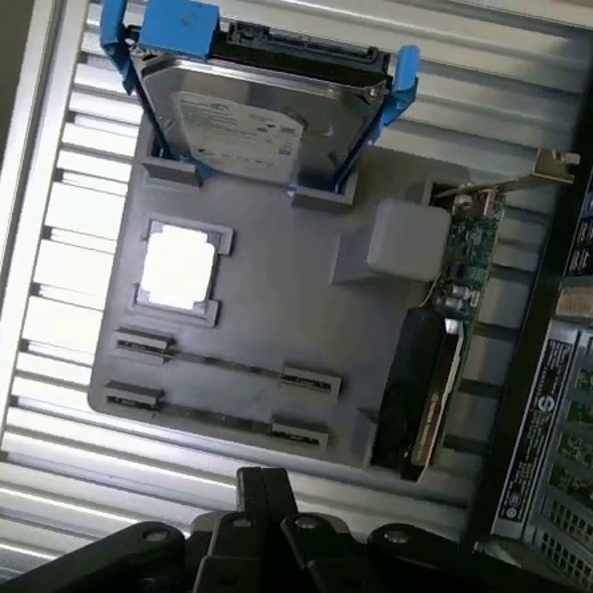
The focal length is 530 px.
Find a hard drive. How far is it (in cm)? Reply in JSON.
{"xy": [250, 120], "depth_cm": 23.5}
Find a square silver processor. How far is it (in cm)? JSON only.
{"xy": [178, 266], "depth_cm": 33.2}
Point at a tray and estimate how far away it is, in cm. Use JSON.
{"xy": [303, 291], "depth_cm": 34.3}
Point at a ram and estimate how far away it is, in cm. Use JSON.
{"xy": [217, 416], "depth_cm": 34.9}
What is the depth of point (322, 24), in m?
0.34
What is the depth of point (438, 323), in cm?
27.2
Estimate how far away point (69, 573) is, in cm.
8.8
